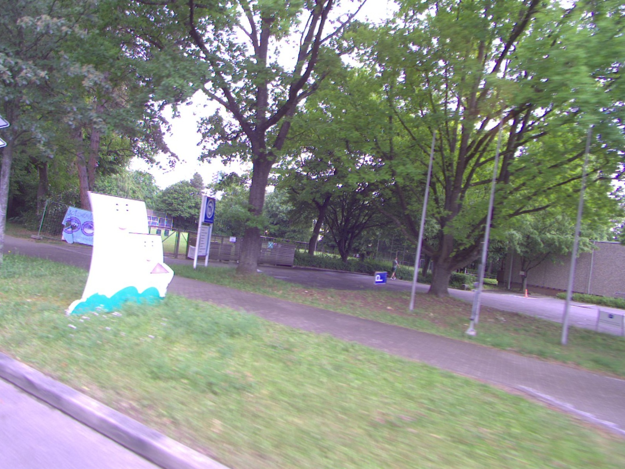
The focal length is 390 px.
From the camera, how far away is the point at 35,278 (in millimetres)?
7818

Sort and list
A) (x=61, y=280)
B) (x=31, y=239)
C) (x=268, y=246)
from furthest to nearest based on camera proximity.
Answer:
(x=268, y=246) → (x=31, y=239) → (x=61, y=280)

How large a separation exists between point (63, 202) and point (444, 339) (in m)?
21.6

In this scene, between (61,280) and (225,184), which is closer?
(61,280)

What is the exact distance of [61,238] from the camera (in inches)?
784

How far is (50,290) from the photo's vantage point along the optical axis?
6.73 metres

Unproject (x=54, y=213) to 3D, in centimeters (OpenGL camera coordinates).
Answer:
(-1361, 104, -1983)

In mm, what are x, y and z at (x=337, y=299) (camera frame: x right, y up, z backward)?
(806, -2080, -12761)

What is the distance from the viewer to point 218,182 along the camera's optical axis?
89.0ft

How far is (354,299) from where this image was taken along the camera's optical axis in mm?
13096

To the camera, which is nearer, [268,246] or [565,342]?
[565,342]

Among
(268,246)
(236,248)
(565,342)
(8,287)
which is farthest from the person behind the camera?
(268,246)

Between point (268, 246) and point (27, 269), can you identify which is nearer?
point (27, 269)

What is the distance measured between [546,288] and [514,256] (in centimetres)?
401

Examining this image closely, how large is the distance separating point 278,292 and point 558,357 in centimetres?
781

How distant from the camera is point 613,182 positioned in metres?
15.4

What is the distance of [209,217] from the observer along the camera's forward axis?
51.7 feet

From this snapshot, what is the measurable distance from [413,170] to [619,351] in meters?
7.59

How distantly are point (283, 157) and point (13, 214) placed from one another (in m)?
25.9

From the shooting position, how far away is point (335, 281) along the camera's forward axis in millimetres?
19886

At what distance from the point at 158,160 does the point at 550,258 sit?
3036cm

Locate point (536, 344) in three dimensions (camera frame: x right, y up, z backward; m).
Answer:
(5.72, -2.72, -10.05)

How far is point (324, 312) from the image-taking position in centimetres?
1021
